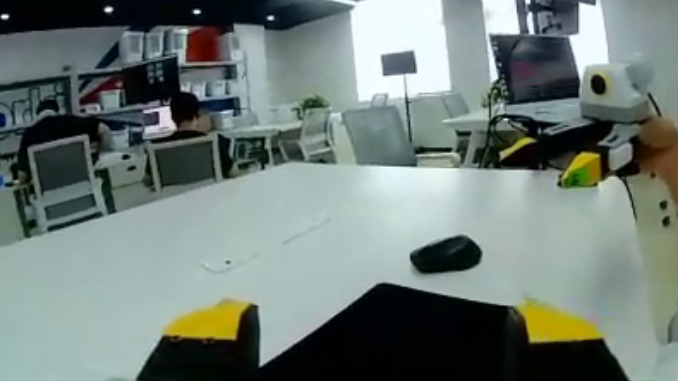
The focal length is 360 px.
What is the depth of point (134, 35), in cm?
381.1
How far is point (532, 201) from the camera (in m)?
0.672
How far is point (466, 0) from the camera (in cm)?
502.9
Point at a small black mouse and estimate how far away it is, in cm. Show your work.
Location: (445, 254)
Edges: (411, 261), (481, 249)
Size in pixels = √((481 − 411)² + (261 − 249)²) = 71 px
Physical size ≈ 9.6 cm
Distance = focal length × physical size ÷ size in pixels = 360 × 9.6 ÷ 71 = 48.7 cm
